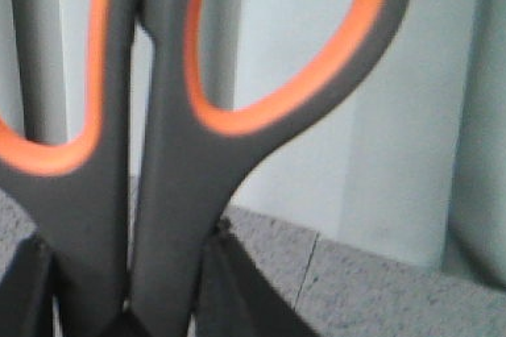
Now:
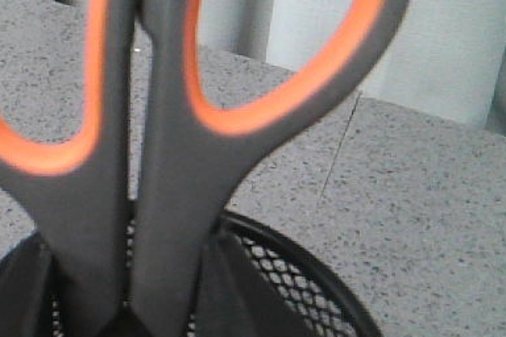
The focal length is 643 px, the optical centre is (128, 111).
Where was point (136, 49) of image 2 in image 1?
hidden
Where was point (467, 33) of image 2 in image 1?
[413, 180]
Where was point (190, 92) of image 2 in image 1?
moved
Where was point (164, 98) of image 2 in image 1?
moved
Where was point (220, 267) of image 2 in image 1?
on the gripper
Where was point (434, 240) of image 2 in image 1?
out of view
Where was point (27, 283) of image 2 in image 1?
on the gripper
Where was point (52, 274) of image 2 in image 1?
on the gripper
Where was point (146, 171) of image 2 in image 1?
on the gripper
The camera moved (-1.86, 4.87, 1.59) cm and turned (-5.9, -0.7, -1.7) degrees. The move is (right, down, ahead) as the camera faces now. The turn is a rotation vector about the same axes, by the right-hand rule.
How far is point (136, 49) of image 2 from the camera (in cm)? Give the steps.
Match in image 1: hidden, so can't triangulate
Estimated depth ≈ 41.4 cm
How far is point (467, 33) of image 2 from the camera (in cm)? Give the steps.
Match in image 1: (413, 180)
Lens distortion: small
With the camera's turn undone = (413, 180) rotated by (5.9, 0.7, 1.7) degrees = (419, 122)
Disparity in y = 122 - 33 = 89 px
Pixels from centre = 122 - 111 = 11 px
Depth = (focal length · move down - pixels from centre · move ahead) / disparity = (643 · 4.87 - 11 · 1.59) / 89 = (3131.41 - 17.49) / 89 = 3113.92 / 89 = 35.0 cm
